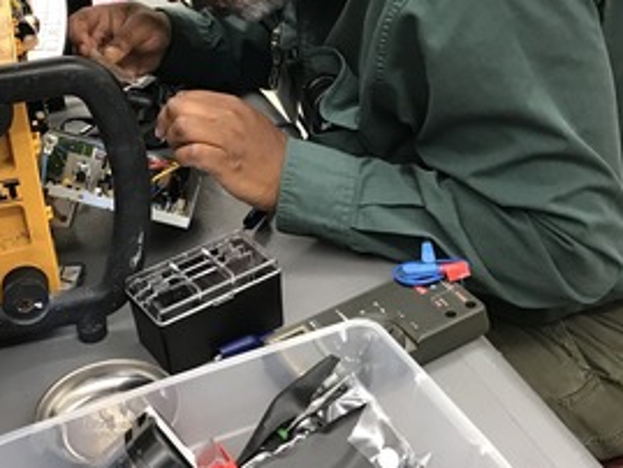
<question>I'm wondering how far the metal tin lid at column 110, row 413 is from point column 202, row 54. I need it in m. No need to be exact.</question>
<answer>From point column 202, row 54 to the metal tin lid at column 110, row 413 it is 0.64 m.</answer>
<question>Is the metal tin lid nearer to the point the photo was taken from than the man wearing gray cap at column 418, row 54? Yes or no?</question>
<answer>Yes</answer>
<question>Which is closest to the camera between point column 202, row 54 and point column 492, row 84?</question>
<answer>When point column 202, row 54 and point column 492, row 84 are compared by distance to the camera, the closer is point column 492, row 84.</answer>
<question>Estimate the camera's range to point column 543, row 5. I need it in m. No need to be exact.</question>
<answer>From the lens, point column 543, row 5 is about 1.07 m away.</answer>
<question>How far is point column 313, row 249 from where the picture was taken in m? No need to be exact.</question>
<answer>The camera is separated from point column 313, row 249 by 1.17 m.</answer>
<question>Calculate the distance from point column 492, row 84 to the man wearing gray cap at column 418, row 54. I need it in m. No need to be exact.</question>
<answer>A string stretched from point column 492, row 84 to the man wearing gray cap at column 418, row 54 would measure 0.09 m.</answer>
